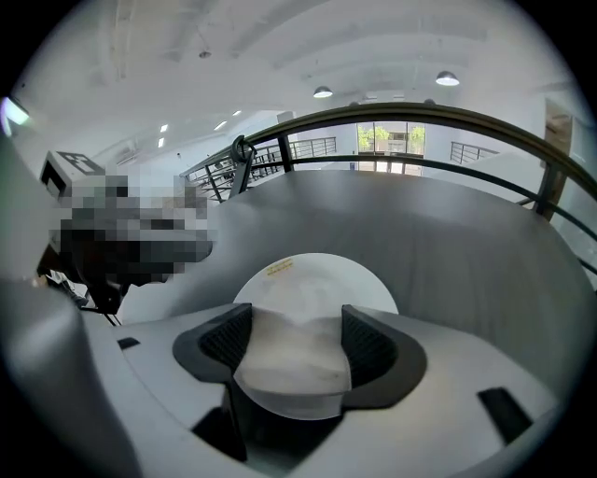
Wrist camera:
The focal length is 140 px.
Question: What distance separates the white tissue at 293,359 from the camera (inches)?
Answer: The camera is 2.6 in from the white tissue at 293,359.

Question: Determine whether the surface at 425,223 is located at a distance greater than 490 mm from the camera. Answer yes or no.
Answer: no

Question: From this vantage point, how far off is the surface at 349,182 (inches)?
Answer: It's about 16.5 in away.

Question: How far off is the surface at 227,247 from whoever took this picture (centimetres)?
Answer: Close to 25.2 cm.

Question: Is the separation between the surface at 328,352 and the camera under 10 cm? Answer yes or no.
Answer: yes

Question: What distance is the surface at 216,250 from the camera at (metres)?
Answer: The camera is 0.249 m from the surface at 216,250.

